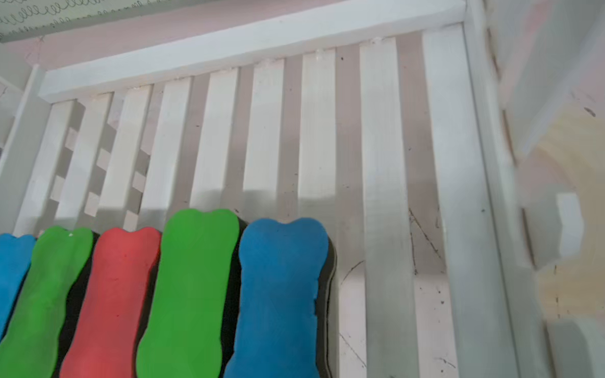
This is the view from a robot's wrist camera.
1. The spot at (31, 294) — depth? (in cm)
Approximately 16.3 cm.
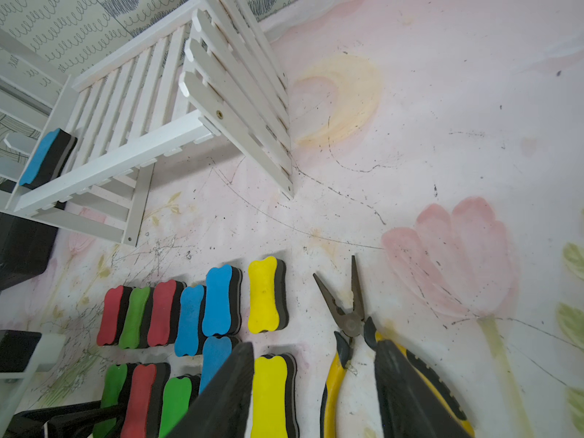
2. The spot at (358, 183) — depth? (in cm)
Approximately 27.6 cm.
